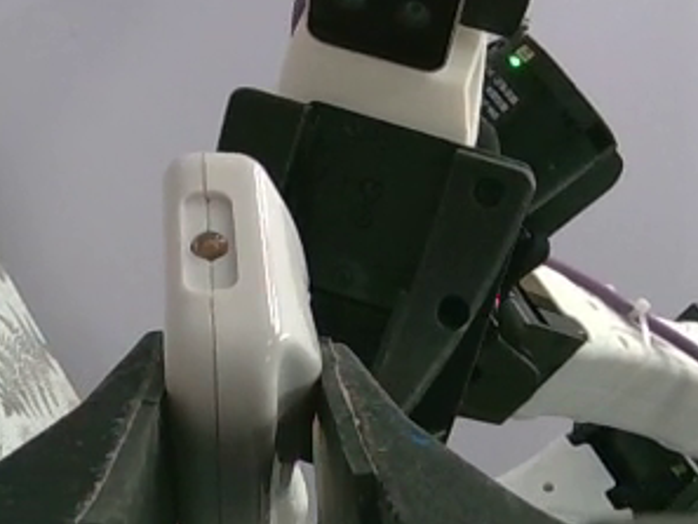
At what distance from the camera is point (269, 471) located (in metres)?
0.125

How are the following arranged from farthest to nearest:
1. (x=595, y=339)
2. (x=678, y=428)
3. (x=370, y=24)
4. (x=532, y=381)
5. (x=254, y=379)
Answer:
1. (x=678, y=428)
2. (x=595, y=339)
3. (x=532, y=381)
4. (x=370, y=24)
5. (x=254, y=379)

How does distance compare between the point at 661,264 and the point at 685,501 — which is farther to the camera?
the point at 661,264

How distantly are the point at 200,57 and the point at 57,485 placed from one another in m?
0.794

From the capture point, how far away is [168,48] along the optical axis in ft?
2.758

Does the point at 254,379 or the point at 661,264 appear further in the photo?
the point at 661,264

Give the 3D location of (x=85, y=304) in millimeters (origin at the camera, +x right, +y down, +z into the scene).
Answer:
(-246, 39, 844)

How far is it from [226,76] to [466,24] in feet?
2.034

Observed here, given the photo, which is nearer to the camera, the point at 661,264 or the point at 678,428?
the point at 678,428

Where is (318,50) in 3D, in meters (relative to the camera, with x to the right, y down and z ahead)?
(-0.009, -0.059, 0.257)

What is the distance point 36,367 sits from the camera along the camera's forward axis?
2.436 ft

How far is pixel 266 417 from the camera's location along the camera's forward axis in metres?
0.117

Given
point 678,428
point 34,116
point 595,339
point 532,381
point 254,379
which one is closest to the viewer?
point 254,379

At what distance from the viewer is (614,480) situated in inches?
22.44

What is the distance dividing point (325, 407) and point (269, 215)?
0.030 metres

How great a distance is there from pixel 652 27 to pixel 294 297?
0.801 meters

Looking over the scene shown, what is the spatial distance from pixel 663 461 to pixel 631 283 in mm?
316

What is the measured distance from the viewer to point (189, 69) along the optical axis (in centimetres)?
84.2

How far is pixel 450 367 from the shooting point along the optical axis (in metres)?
0.256

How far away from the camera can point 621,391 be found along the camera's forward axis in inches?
18.38

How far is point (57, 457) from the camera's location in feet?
0.300

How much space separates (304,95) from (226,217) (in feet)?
0.454

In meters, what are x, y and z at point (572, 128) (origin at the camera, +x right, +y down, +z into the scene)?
(0.075, -0.046, 0.323)
